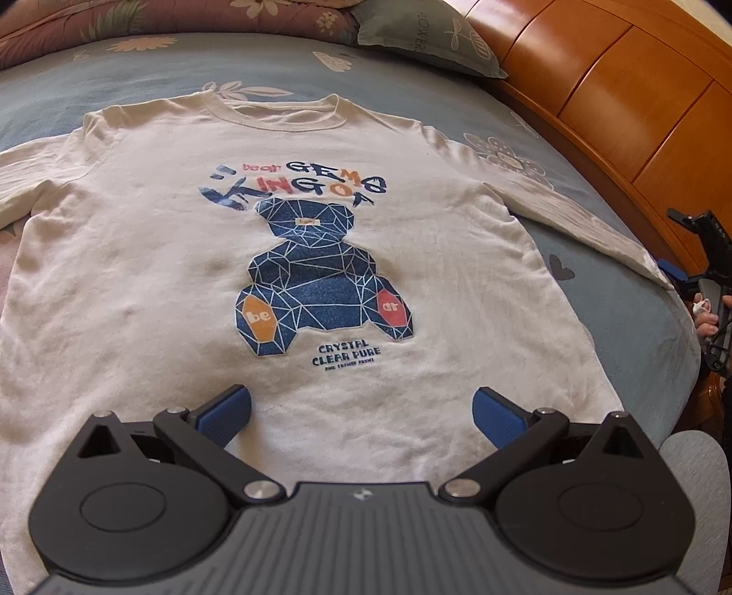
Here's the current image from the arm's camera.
**Question:** From the camera, how far is pixel (x=582, y=162) in inches?
**Answer:** 24.3 inches

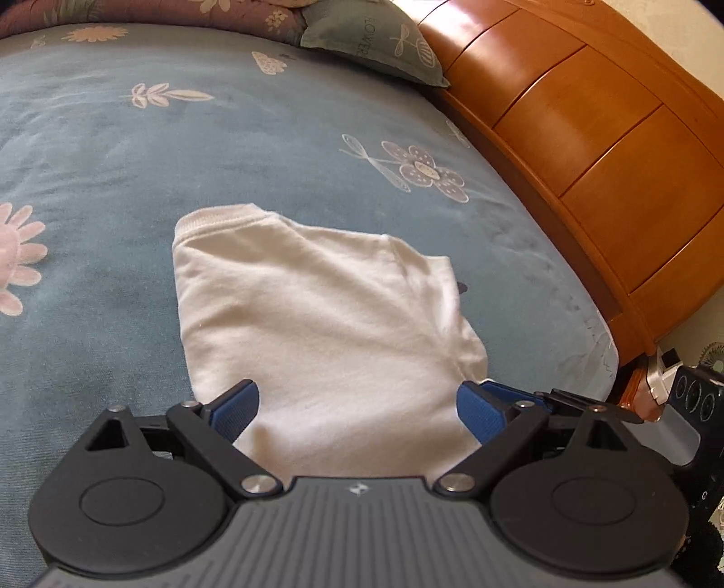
**Question:** From the camera, how far is pixel (x=626, y=403) in inches?
**Answer:** 15.7 inches

